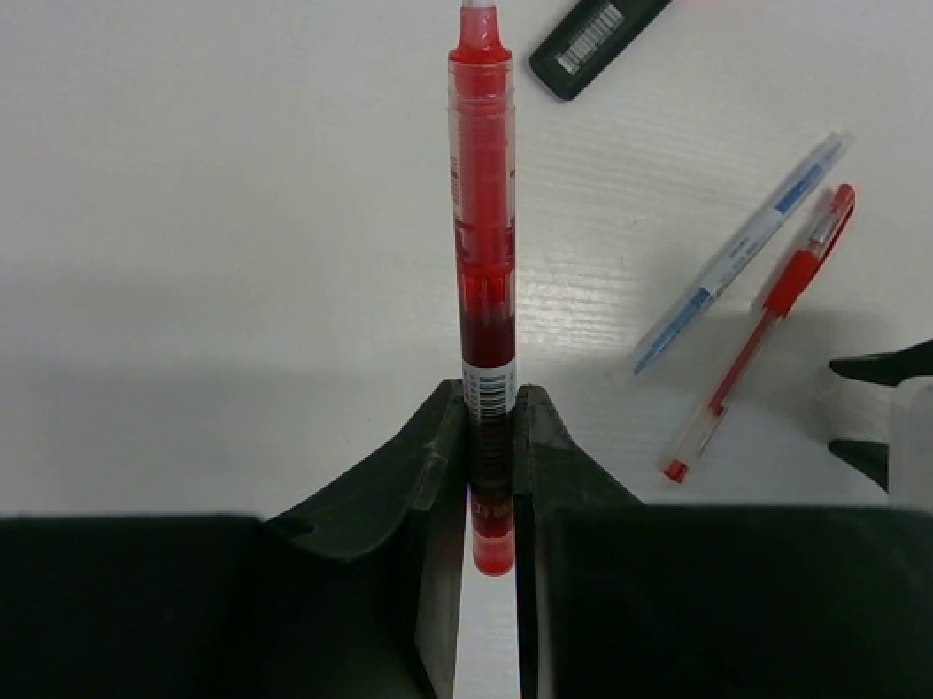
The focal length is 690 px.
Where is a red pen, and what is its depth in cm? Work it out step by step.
Position in the image: (806, 262)
Endpoints: (668, 476), (852, 189)
Apparent size = √((852 - 668)² + (476 - 189)²) = 341 px
True size ≈ 14.8 cm
Depth = focal length · true size / apparent size = 690 · 14.8 / 341 = 29.9 cm
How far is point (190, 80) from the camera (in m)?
0.251
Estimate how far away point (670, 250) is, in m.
0.288
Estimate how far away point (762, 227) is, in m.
0.293
